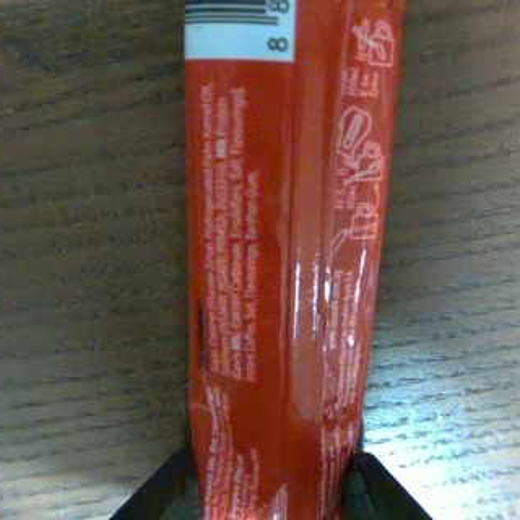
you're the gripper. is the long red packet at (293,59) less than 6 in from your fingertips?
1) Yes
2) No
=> 1
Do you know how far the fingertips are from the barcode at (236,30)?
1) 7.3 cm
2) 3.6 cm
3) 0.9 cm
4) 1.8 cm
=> 1
